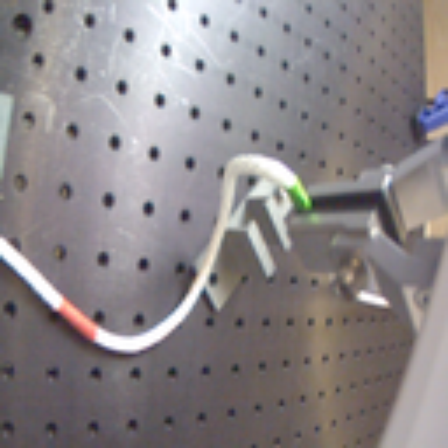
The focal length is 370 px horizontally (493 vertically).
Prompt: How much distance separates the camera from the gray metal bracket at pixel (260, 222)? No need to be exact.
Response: 242 mm

